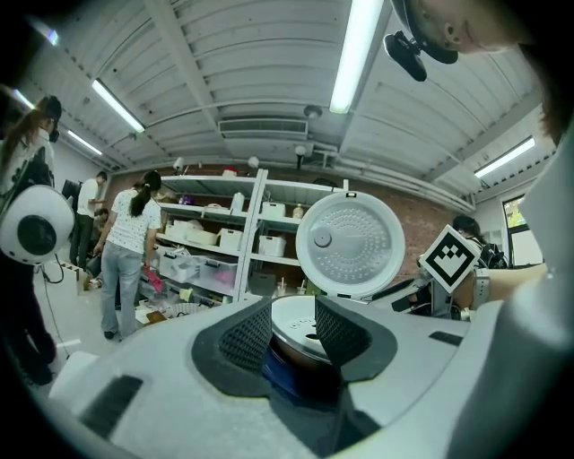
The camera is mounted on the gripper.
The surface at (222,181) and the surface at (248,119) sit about 0.88 meters from each other.
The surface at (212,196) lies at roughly 2.07 meters from the camera.
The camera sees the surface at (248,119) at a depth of 1.42 meters.
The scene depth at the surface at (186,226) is 1.38 meters.
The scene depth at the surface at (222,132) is 1.55 meters.
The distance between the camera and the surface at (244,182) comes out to 1.51 meters.
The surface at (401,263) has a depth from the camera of 0.26 meters.
